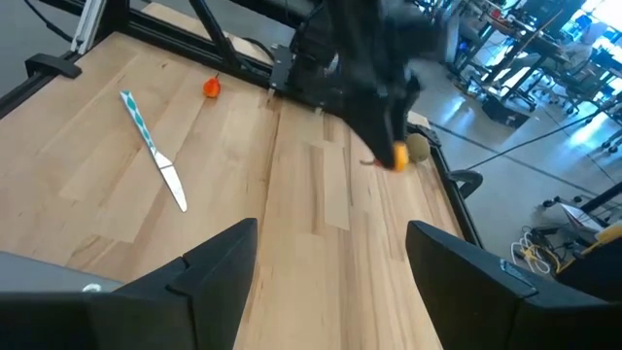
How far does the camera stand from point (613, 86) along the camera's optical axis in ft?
13.534

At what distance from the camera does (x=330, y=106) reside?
692 millimetres

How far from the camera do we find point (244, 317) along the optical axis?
33.7 centimetres

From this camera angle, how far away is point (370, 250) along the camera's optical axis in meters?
0.477

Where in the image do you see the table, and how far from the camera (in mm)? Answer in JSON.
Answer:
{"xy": [293, 224], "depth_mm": 451}

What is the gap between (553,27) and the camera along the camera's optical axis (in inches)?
144.54

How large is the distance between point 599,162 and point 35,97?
6.152m

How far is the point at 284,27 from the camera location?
93.6cm

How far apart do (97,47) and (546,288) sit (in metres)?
0.671

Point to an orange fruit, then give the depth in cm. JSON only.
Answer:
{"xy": [398, 157], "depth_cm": 33.0}

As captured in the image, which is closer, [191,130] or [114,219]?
[114,219]

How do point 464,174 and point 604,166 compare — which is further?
point 604,166

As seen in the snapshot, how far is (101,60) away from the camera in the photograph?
516mm

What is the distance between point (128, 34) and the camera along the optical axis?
1.937 feet

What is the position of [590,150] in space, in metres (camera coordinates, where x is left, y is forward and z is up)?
(-4.280, 4.726, 0.411)

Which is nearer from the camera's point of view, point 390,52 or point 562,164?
point 390,52

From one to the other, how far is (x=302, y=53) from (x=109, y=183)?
0.414 m

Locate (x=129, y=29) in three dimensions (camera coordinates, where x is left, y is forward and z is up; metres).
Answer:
(0.336, 0.586, 0.278)

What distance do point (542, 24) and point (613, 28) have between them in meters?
0.918
